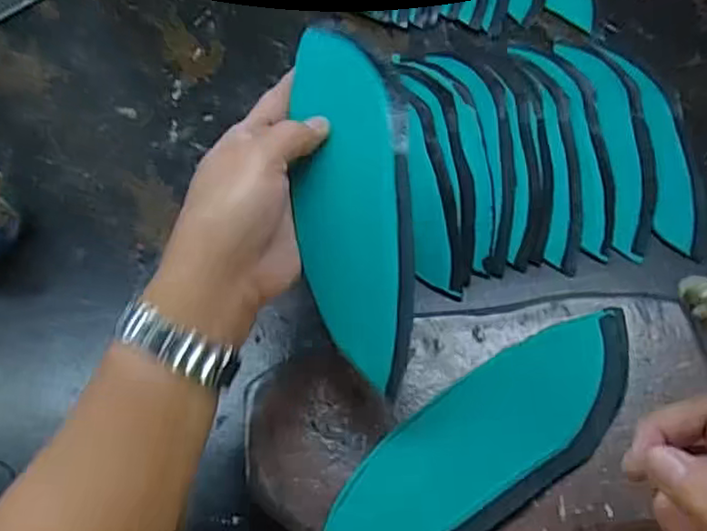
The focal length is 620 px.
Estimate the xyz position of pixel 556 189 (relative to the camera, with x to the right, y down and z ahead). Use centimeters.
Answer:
(14.6, -5.5, 44.7)

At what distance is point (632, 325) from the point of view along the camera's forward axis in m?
0.380

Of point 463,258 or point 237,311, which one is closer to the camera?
point 237,311

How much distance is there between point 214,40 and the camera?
56.9cm

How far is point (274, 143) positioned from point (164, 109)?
26.4 centimetres

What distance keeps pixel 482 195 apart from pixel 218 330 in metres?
0.235

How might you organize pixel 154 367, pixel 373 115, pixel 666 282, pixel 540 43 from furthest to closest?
pixel 540 43
pixel 666 282
pixel 373 115
pixel 154 367

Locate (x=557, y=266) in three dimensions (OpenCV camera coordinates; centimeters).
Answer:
(13.9, 0.1, 42.5)

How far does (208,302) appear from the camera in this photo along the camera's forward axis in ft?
0.917

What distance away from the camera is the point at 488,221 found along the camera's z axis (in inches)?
17.10

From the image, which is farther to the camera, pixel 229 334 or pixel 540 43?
pixel 540 43

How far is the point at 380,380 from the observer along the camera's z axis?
12.23 inches

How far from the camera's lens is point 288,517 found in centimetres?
33.0

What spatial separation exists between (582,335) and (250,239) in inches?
8.24

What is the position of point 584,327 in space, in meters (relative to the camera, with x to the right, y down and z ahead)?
(0.139, 0.037, 0.373)

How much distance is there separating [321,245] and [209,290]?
0.225 ft

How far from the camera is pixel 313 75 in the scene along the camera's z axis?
13.80 inches

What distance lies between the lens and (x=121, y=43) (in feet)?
1.876

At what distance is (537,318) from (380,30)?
31.9 cm

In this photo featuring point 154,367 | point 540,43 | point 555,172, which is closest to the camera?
point 154,367

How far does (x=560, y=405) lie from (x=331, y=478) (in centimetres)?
13.3

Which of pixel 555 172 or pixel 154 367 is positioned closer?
pixel 154 367

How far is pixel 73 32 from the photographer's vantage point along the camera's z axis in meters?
0.581
